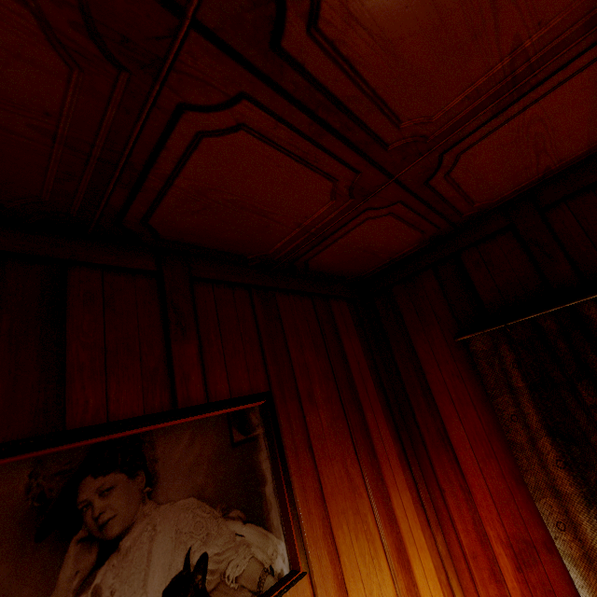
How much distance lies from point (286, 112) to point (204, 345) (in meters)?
0.84

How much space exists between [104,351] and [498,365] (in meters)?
1.71

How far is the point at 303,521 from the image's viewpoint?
1.15m

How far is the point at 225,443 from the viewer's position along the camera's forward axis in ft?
3.45

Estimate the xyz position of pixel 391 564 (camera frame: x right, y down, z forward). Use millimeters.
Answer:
(423, 1213, 1359)

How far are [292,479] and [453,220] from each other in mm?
1509

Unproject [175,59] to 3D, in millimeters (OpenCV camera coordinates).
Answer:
(-254, -496, 619)

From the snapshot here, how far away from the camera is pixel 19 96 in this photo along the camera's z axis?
2.00 ft

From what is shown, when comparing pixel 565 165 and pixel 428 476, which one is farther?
pixel 428 476

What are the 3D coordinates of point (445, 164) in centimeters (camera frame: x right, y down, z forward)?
(57, -52, 116)

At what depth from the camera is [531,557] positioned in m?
1.44

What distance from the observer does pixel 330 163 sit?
3.30 feet

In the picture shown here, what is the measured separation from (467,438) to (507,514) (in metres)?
0.37

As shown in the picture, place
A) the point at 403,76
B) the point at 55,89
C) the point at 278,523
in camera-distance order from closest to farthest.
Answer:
1. the point at 55,89
2. the point at 403,76
3. the point at 278,523

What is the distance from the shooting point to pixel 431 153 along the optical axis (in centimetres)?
108

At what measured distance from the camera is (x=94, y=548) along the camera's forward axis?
2.38 feet

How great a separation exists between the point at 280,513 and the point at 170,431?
1.69 feet

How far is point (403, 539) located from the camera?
148 centimetres

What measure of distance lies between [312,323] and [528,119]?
4.06ft

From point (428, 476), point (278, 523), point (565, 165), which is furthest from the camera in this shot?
point (428, 476)

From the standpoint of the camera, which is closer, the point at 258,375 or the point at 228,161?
the point at 228,161

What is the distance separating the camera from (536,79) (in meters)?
0.90

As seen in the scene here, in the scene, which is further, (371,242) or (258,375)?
(371,242)
